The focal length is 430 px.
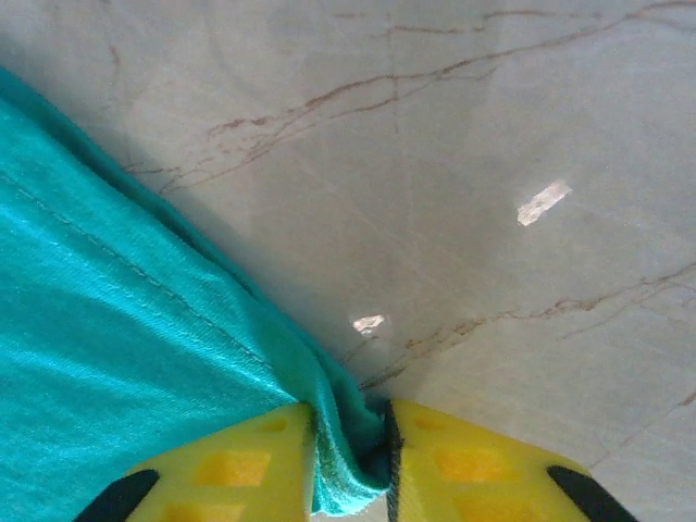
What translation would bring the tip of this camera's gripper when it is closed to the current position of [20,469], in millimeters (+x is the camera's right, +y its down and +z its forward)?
(-84, 18, 15)

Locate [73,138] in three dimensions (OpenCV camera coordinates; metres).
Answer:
(-0.042, -0.019, 0.066)

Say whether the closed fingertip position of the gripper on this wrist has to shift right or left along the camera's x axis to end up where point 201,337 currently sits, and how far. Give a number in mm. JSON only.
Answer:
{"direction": "left", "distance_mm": 28}

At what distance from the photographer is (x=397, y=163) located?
65 millimetres

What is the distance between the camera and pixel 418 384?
86 mm

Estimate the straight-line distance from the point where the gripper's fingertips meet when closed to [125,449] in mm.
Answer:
53

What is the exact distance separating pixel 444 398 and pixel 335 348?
2.5 centimetres

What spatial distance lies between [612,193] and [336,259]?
0.04 meters

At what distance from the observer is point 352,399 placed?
0.08 m

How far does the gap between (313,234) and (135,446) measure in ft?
0.22

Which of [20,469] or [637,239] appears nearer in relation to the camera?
[637,239]

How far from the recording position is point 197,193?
0.229 feet

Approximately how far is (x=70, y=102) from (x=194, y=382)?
0.05m

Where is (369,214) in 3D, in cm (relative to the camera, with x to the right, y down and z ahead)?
(0.4, -0.8, 6.9)

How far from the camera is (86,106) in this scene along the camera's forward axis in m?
0.06

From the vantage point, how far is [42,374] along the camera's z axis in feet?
0.30

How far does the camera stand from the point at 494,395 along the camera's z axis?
86 millimetres

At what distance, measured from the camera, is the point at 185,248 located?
2.83 inches

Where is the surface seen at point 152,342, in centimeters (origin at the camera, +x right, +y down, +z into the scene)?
(-3.7, 1.5, 8.2)

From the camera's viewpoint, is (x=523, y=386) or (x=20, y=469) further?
(x=20, y=469)

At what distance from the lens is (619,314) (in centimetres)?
7.4

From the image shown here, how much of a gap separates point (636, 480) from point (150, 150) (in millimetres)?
120

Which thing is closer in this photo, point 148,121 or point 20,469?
point 148,121
